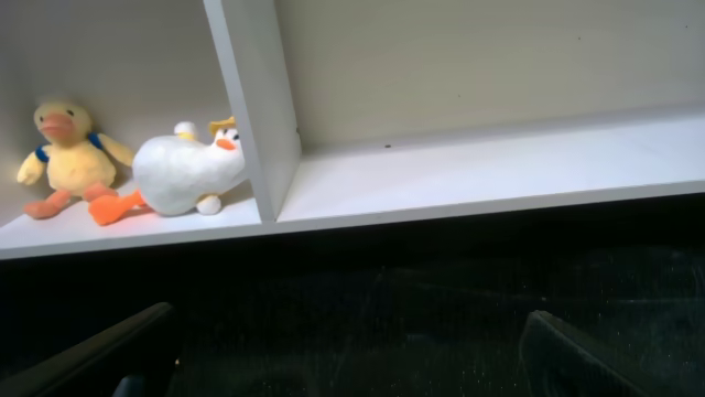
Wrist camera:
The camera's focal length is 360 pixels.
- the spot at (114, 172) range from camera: 0.429 m
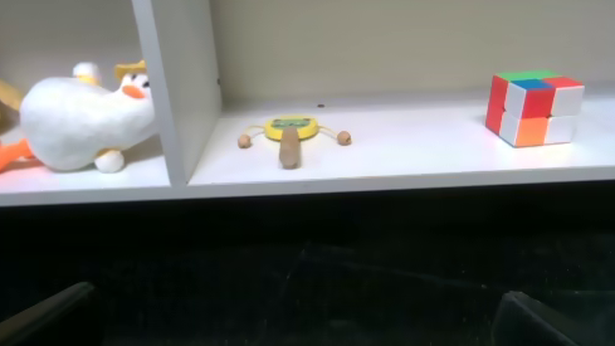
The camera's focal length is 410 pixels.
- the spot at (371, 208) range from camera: 0.432 m
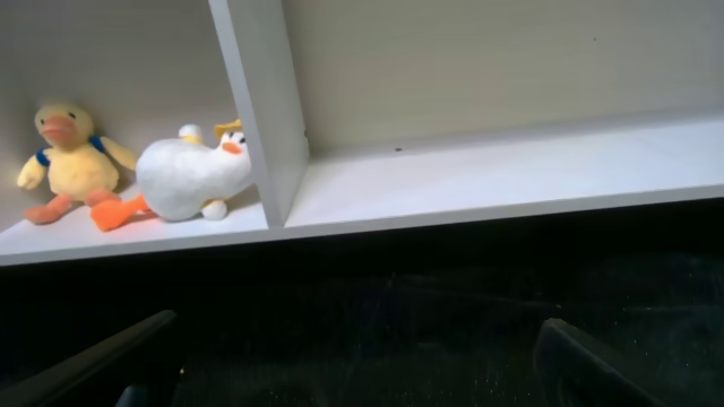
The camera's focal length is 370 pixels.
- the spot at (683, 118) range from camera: 0.424 m
